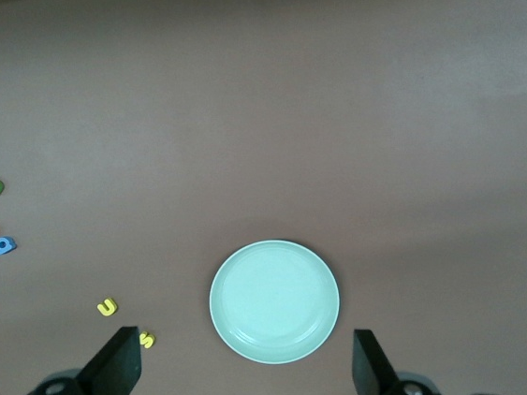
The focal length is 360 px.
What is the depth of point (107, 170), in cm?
55.1
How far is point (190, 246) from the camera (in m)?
0.56
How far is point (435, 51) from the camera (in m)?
0.53
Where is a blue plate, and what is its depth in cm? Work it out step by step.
Location: (274, 299)
Endpoints: (210, 301), (339, 301)
Size in pixels = 339 - 210 = 129 px
Physical size ≈ 19.7 cm
Distance from the camera = focal length × physical size / size in pixels = 360 × 19.7 / 129 = 55.0 cm
